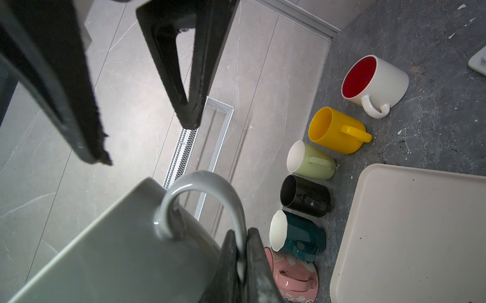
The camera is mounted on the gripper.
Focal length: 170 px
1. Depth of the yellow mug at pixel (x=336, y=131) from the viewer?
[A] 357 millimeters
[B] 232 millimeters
[A] 357 millimeters
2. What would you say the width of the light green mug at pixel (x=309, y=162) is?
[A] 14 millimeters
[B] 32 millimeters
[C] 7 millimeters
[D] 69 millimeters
[D] 69 millimeters
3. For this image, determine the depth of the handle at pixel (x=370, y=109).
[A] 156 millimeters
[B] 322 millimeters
[B] 322 millimeters
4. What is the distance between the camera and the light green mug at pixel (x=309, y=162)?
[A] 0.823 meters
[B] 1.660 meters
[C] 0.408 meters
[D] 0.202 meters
[C] 0.408 meters
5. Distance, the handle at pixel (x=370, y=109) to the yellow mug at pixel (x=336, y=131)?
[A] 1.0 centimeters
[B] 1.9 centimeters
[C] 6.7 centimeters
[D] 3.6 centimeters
[C] 6.7 centimeters
